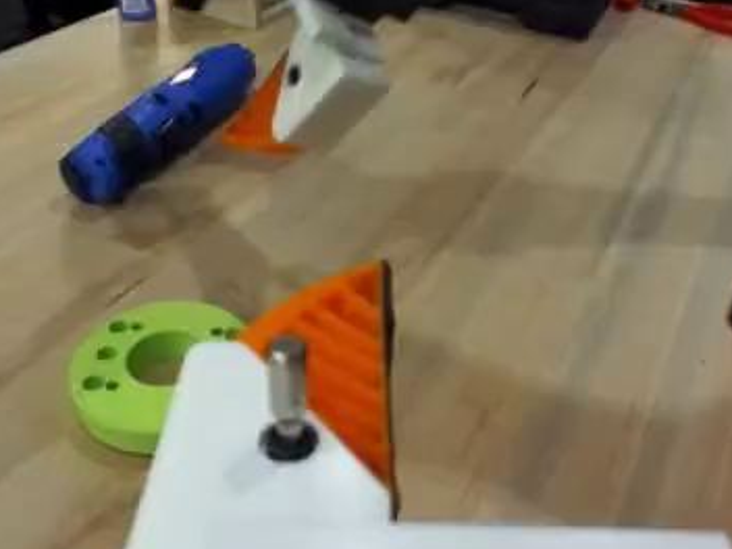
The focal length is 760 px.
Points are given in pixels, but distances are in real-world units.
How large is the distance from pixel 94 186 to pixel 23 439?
185 mm

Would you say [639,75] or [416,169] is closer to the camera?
[416,169]

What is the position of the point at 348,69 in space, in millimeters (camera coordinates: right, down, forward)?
(-8, -97, 356)

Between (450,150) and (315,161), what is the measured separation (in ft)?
0.347

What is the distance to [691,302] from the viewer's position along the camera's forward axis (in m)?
0.454

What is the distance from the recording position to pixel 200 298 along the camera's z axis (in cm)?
43.6

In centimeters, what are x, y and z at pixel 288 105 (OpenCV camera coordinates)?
(-3.9, -8.5, 37.9)

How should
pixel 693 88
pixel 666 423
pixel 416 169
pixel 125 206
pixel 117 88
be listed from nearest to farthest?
1. pixel 666 423
2. pixel 125 206
3. pixel 416 169
4. pixel 117 88
5. pixel 693 88

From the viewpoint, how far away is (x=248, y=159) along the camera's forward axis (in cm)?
55.6

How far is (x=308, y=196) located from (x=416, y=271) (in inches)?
4.17

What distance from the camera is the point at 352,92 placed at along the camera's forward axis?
36.6 centimetres

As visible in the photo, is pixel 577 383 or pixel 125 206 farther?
pixel 125 206

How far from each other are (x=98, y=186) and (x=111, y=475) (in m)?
0.211

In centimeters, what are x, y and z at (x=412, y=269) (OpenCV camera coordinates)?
(2.9, -0.3, 46.5)

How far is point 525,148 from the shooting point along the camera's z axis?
0.592 meters

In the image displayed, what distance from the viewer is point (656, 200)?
1.777ft

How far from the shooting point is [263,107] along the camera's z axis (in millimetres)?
396

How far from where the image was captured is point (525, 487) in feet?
1.135

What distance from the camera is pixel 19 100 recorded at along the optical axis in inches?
24.09

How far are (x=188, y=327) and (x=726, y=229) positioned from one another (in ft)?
1.210

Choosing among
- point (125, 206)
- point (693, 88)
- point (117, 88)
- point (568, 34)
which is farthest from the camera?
point (568, 34)

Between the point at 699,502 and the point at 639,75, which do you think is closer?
the point at 699,502

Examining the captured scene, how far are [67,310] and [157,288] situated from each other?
4.9 centimetres
